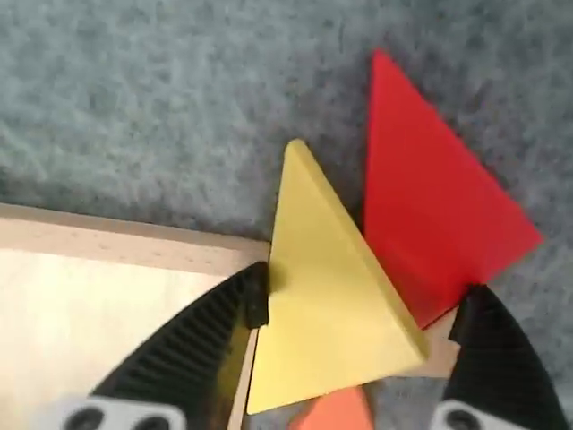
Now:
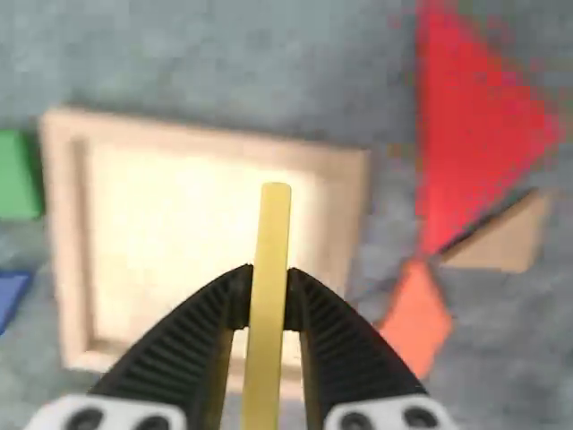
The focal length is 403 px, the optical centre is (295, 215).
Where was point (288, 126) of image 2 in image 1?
[128, 210]
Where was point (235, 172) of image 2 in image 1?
[66, 270]
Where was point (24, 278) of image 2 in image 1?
out of view
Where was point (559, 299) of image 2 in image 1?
hidden
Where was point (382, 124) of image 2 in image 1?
[258, 203]
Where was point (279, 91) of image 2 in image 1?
[105, 165]
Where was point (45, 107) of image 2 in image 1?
out of view
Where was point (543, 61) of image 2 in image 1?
[479, 112]
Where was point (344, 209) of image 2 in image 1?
hidden
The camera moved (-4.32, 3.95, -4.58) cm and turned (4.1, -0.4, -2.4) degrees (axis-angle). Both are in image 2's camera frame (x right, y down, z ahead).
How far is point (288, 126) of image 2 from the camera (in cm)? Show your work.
Same point in image 1: (128, 210)
Lens distortion: small
Corrected for the turn = (128, 210) rotated by (-4.1, 0.4, 2.4) degrees = (131, 232)
Shift in x = 131 - 288 = -157 px
Pixels from centre = 131 - 295 = -164 px
Depth = (focal length * move right - pixels from centre * move ahead) / shift = (403 * (-4.32) - (-164) * (-4.58)) / (-157) = (-1740.96 - 751.12) / (-157) = -2492.08 / (-157) = 15.9 cm
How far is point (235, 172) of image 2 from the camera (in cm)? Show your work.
Same point in image 1: (66, 270)
Lens distortion: small
Corrected for the turn = (66, 270) rotated by (-4.1, 0.4, 2.4) degrees = (64, 290)
Shift in x = 64 - 235 = -171 px
Pixels from centre = 64 - 295 = -231 px
Depth = (focal length * move right - pixels from centre * move ahead) / shift = (403 * (-4.32) - (-231) * (-4.58)) / (-171) = (-1740.96 - 1057.98) / (-171) = -2798.94 / (-171) = 16.4 cm
